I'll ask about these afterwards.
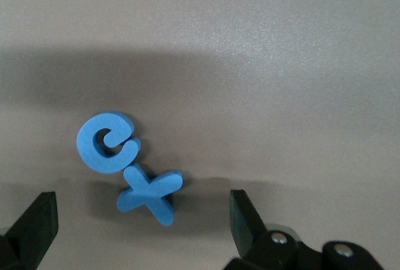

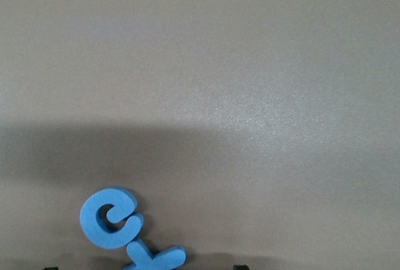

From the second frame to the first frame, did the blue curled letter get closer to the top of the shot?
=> yes
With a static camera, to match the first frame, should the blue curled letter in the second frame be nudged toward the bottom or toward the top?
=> toward the top
